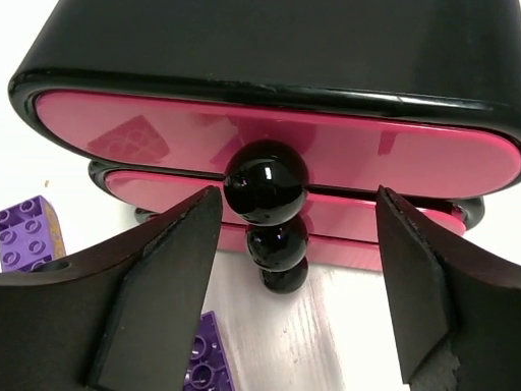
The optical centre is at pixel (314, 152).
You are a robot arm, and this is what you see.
I'm trying to figure out where the round black knob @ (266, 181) is compared to the tips of the gripper fingers. Can you give me x, y, z in centimeters? The axes follow the camera: x right, y down, z forward.
=> [-1.0, -0.7, -1.8]
